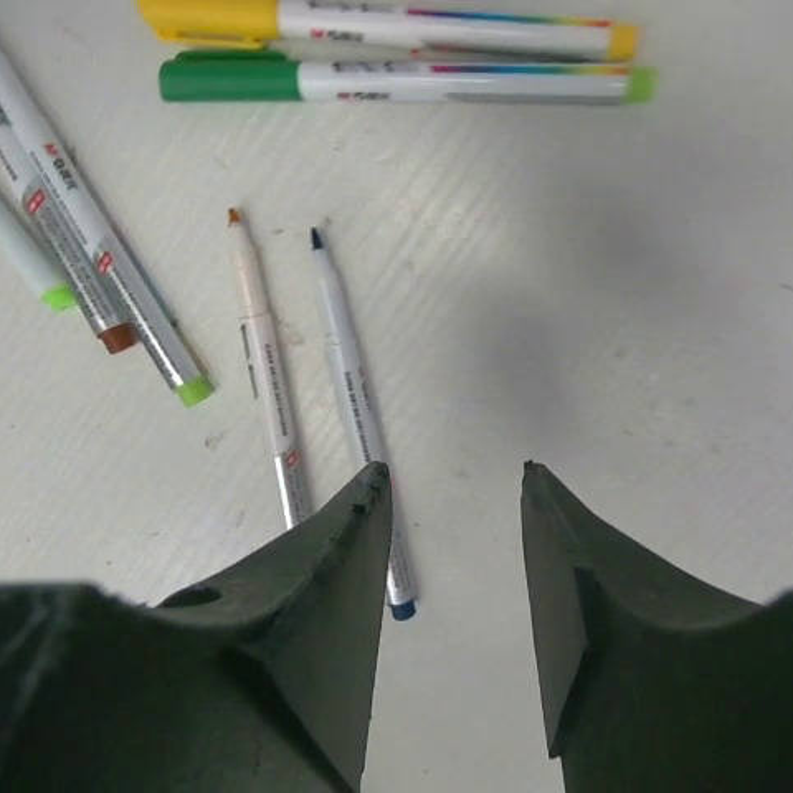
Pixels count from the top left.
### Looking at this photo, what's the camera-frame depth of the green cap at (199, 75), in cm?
approximately 18.4 centimeters

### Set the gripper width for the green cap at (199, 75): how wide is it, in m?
approximately 0.014 meters

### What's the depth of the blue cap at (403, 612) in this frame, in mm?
approximately 228 millimeters

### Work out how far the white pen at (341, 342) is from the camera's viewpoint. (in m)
approximately 0.209 meters

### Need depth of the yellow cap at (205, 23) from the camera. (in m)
approximately 0.181 meters

